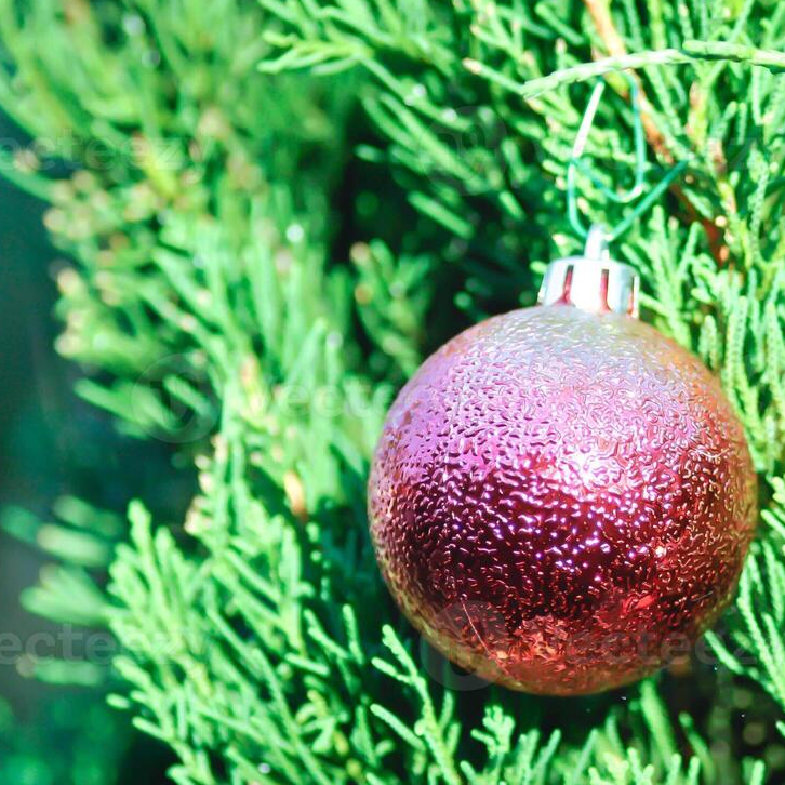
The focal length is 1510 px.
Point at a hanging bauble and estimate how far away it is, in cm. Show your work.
Pixel: (564, 492)
Opposite edges: (535, 693), (596, 252)
Size in the image = sqrt((596 - 535)^2 + (693 - 252)^2) = 445 px
Real size ≈ 6.5 cm
Distance = focal length * real size / size in the image = 1510 * 6.5 / 445 = 22.1 cm
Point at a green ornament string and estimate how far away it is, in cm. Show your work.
Pixel: (602, 187)
Opposite edges: (602, 257), (633, 82)
Size in the image = sqrt((633 - 602)^2 + (257 - 82)^2) = 178 px
Real size ≈ 2.9 cm
Distance = focal length * real size / size in the image = 1510 * 2.9 / 178 = 24.6 cm
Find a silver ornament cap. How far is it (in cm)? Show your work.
Pixel: (591, 281)
Opposite edges: (542, 275), (639, 285)
Size in the image = sqrt((639 - 542)^2 + (285 - 275)^2) = 98 px
Real size ≈ 1.6 cm
Distance = focal length * real size / size in the image = 1510 * 1.6 / 98 = 24.7 cm
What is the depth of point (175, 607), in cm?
27.7
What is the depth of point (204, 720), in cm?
26.8
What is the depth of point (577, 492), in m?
0.214
